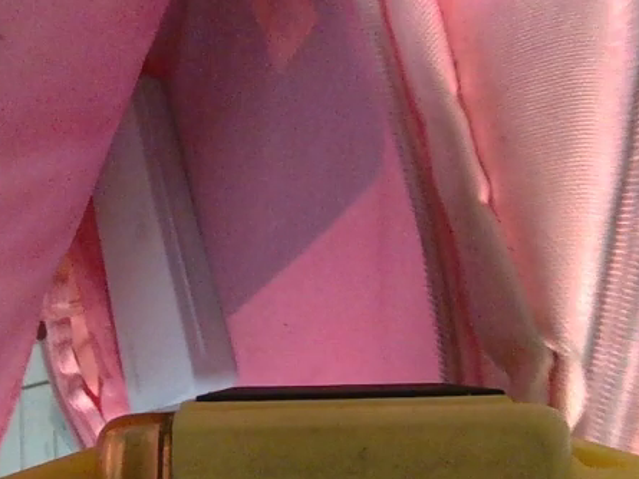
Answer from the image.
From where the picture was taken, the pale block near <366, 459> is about 7.1 centimetres away.
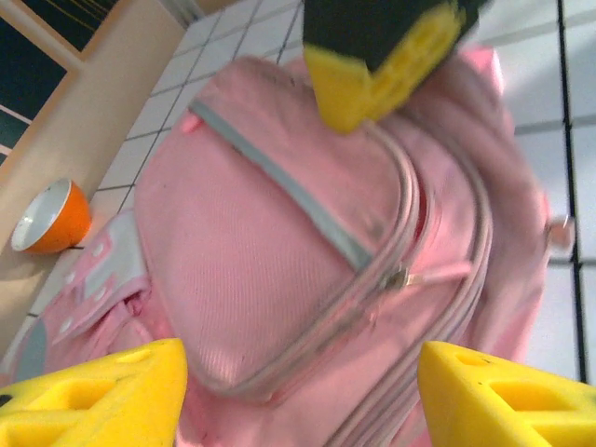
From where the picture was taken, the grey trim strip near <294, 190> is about 17.4 centimetres away.
